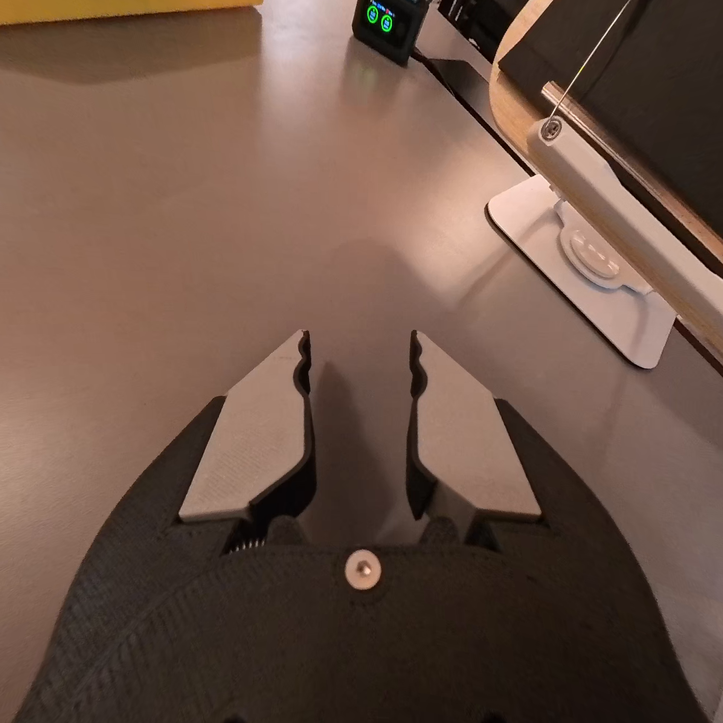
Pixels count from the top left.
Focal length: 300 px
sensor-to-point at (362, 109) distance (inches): 12.1
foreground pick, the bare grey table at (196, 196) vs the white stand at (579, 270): bare grey table
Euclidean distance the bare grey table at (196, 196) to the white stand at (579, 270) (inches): 13.6
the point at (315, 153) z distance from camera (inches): 10.1
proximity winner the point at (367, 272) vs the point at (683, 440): point at (367, 272)
